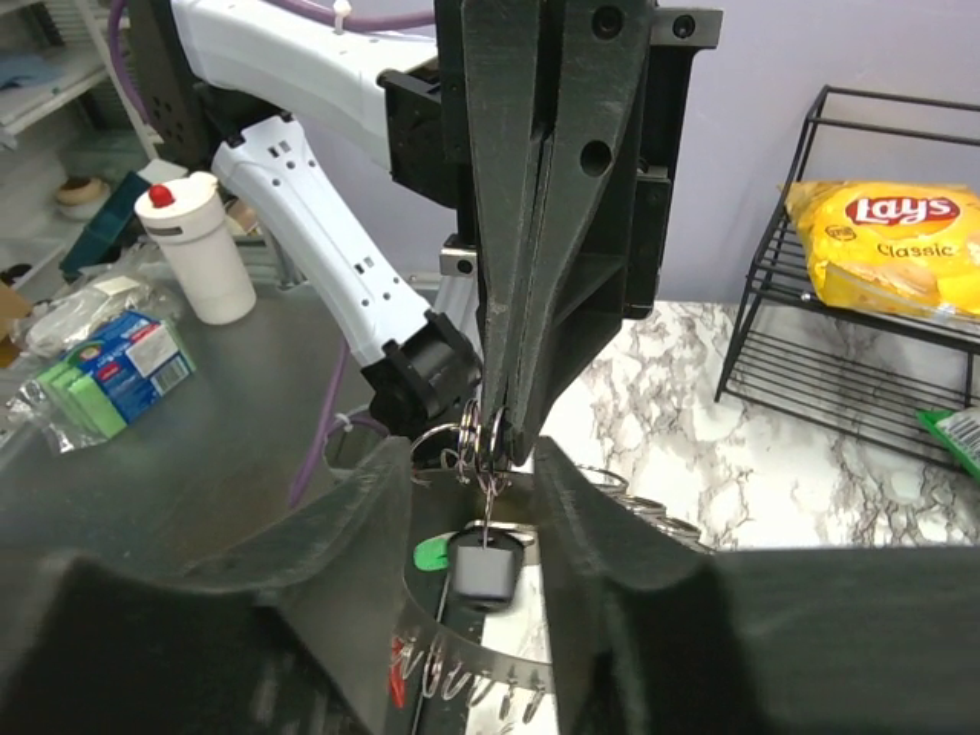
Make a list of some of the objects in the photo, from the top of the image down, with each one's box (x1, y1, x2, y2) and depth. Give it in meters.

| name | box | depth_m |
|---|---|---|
| black wire rack | [715, 86, 980, 467] | 0.592 |
| white plastic bottle | [135, 173, 256, 325] | 0.644 |
| yellow chip bag | [786, 181, 980, 317] | 0.485 |
| blue green sponge package | [37, 311, 194, 446] | 0.600 |

